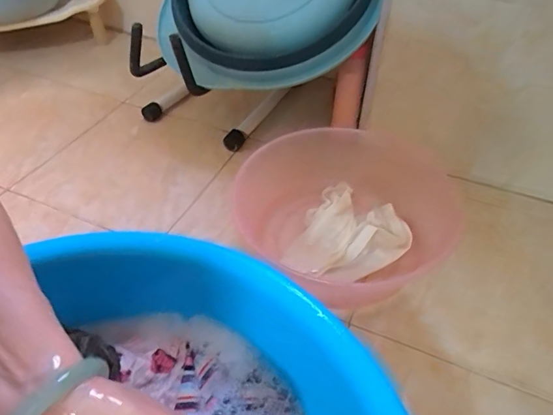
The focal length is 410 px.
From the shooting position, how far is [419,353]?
499mm

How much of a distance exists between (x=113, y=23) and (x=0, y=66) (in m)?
0.290

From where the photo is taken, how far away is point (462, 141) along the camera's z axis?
72.8cm

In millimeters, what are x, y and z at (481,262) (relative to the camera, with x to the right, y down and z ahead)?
(289, 78, 584)

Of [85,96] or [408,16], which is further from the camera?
[85,96]

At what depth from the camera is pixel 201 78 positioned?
0.680 m

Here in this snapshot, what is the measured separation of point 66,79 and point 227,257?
2.517 feet

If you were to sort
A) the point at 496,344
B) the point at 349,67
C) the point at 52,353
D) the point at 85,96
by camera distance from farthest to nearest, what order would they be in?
1. the point at 85,96
2. the point at 349,67
3. the point at 496,344
4. the point at 52,353

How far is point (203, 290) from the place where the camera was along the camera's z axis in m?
0.397

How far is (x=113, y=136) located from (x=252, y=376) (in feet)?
1.877

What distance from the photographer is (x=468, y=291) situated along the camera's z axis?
0.557 m

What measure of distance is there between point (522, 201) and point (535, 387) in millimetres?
312

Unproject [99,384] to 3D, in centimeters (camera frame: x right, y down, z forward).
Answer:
(-10.9, 10.9, 25.6)

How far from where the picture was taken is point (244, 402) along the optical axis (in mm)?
383

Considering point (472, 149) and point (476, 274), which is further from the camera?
point (472, 149)

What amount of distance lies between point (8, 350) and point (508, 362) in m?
0.502

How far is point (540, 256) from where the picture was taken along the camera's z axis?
1.937ft

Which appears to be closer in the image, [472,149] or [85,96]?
[472,149]

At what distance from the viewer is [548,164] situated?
674 mm

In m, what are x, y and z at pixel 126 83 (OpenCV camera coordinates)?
(-0.332, -0.274, 0.915)

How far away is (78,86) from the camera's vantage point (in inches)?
35.94

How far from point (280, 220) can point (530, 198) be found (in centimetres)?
41.3

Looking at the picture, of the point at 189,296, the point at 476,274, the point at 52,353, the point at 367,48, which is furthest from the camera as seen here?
the point at 367,48
